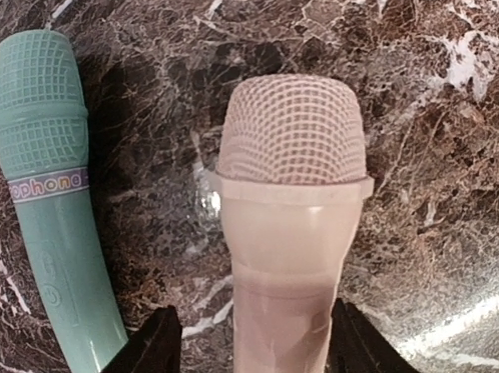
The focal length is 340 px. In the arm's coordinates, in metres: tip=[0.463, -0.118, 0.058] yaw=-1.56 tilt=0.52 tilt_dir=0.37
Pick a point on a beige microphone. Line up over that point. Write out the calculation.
Beige microphone: at (292, 183)
Spot straight below the gripper: (256, 320)
Error right in the picture ~ 0.011 m
Error up in the picture ~ 0.042 m
Picture right, in the arm's axes = (cos(yaw), sin(yaw)) = (cos(-1.56), sin(-1.56)) = (0.011, -1.000)
Picture up, in the arm's axes = (-sin(yaw), cos(yaw)) = (1.000, 0.011)
Move = error right * picture right + error up * picture up = 0.011 * (0.011, -1.000) + 0.042 * (1.000, 0.011) = (0.042, -0.011) m
Target = tip + move = (0.463, -0.118) + (0.042, -0.011) = (0.505, -0.129) m
Length of the move = sqrt(0.042**2 + (-0.011)**2) = 0.043 m
Lined up before the move (within 0.02 m)? 0.043 >= 0.02, so no
